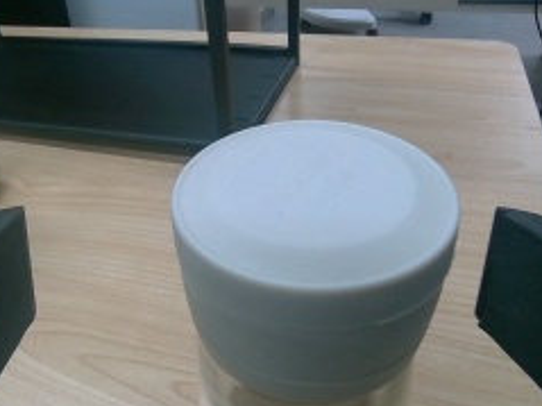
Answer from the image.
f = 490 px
| the white-lidded jar at pixel <314, 261> depth from viewpoint | 90 millimeters |
| viewer distance to the spot at pixel <311, 248> | 92 millimeters |
| the spot at pixel <490, 295> depth estimate | 98 millimeters |
